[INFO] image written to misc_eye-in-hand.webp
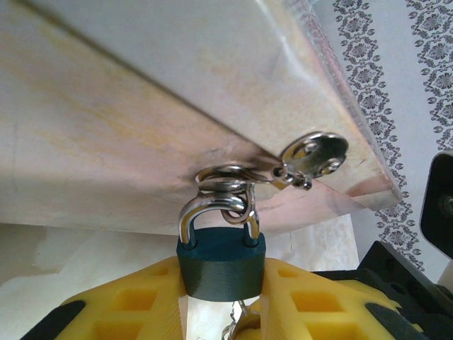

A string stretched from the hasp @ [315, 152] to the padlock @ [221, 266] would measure 39 mm.
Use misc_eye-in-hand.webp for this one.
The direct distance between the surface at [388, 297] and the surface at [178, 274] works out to 91 mm.
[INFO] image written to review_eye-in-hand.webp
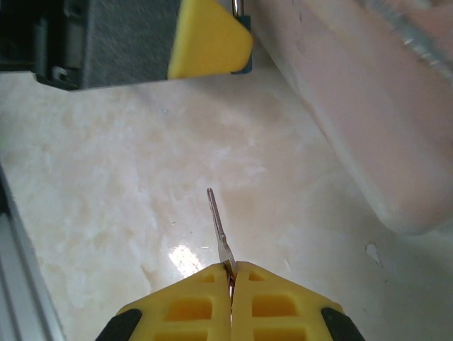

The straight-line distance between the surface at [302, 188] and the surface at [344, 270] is 49 mm.
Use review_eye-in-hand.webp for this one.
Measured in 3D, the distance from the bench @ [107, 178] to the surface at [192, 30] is 172 mm.
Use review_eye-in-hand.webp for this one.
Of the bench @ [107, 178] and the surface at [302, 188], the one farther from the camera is the bench @ [107, 178].
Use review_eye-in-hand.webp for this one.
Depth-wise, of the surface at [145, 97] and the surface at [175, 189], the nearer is the surface at [175, 189].
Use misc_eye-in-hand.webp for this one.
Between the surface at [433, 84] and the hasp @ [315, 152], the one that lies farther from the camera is the surface at [433, 84].
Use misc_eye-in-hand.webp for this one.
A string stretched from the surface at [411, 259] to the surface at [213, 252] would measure 650 mm.
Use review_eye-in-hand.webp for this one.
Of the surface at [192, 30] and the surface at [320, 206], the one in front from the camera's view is the surface at [192, 30].
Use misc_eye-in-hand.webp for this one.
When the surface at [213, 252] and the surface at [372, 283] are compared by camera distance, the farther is the surface at [372, 283].
